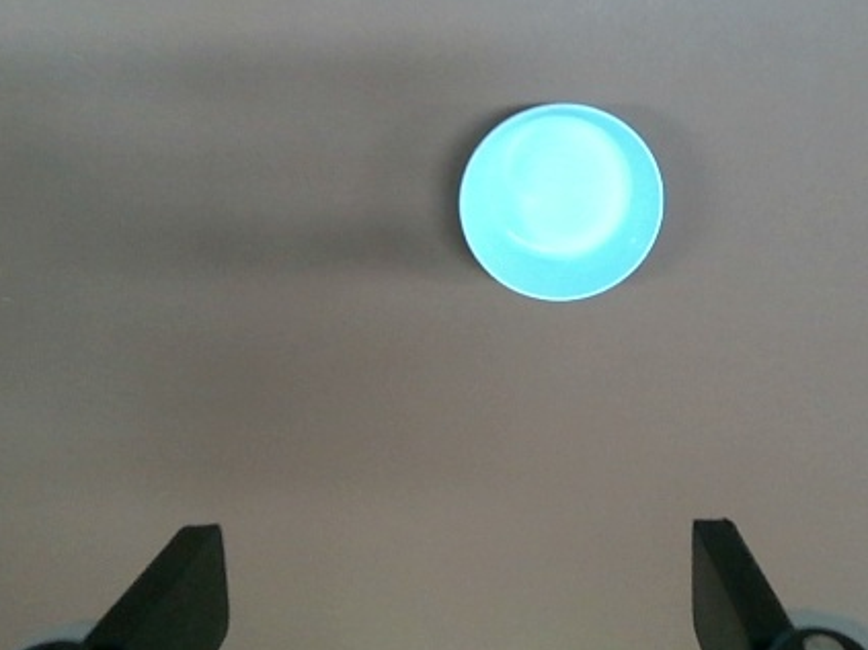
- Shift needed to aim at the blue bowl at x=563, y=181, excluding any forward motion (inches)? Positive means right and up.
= +1.8, +2.4
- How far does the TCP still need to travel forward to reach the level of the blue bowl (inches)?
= 13.4
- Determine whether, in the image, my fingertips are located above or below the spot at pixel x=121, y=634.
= above
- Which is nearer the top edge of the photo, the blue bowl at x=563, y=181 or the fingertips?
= the blue bowl at x=563, y=181
